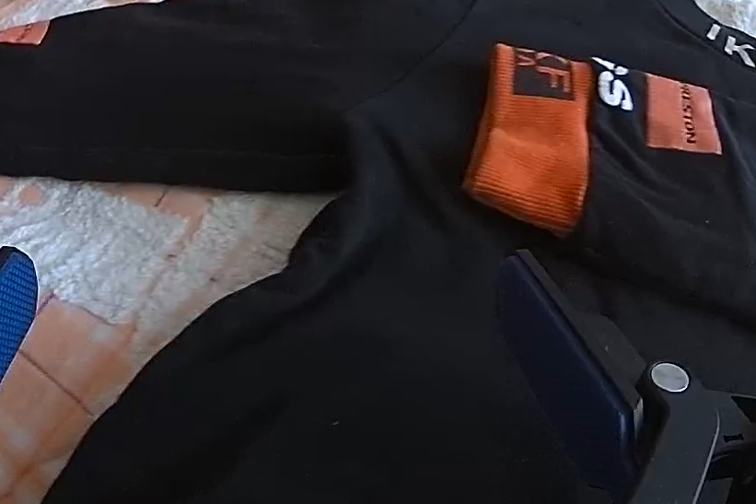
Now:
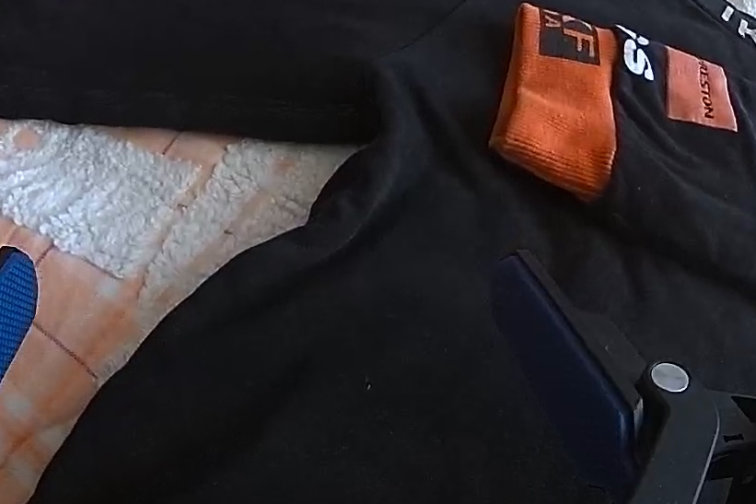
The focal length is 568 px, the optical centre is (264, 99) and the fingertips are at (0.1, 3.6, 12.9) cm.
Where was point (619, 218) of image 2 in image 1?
[591, 252]
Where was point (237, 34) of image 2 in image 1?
[221, 90]
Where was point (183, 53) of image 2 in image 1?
[172, 111]
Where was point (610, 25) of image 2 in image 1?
[585, 57]
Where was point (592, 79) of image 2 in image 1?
[566, 115]
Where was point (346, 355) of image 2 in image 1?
[316, 392]
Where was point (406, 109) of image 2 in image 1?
[378, 156]
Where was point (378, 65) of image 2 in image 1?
[353, 115]
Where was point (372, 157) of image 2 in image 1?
[344, 205]
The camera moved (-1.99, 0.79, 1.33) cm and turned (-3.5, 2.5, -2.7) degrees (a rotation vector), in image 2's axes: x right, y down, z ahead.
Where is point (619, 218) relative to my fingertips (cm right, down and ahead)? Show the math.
In image 1: (591, 252)
Lens distortion: too large to triangulate
Depth: about 18.5 cm
Right of the camera: about 13.8 cm
Down from the camera: about 4.6 cm
From the fingertips = (right, down, depth) - fingertips = (13.8, 4.6, 18.5) - (0.1, 3.6, 12.9) = (13.7, 1.0, 5.6) cm
Would the fingertips close on that exact spot? no
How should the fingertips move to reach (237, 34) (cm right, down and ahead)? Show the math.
In image 1: (221, 90)
Lens distortion: small
Corrected for the turn = (221, 90) rotated by (3.5, -2.5, 2.7) degrees = (197, 52)
Shift in x = 197 - 237 = -40 px
Pixels from centre = 197 - 264 = -67 px
Depth = (focal length * move right - pixels from centre * move ahead) / shift = (568 * (-1.99) - (-67) * 1.33) / (-40) = (-1130.32 - (-89.11)) / (-40) = -1041.21 / (-40) = 26.0 cm
Right of the camera = (x - centre x) * depth / focal length = (237 - 264) * 26.0 / 568 = -1.2 cm
Down from the camera = (y - centre y) * depth / focal length = (34 - 99) * 26.0 / 568 = -3.0 cm
From the fingertips = (right, down, depth) - fingertips = (-1.2, -3.0, 26.0) - (0.1, 3.6, 12.9) = (-1.3, -6.6, 13.1) cm
Would the fingertips close on that exact spot? no
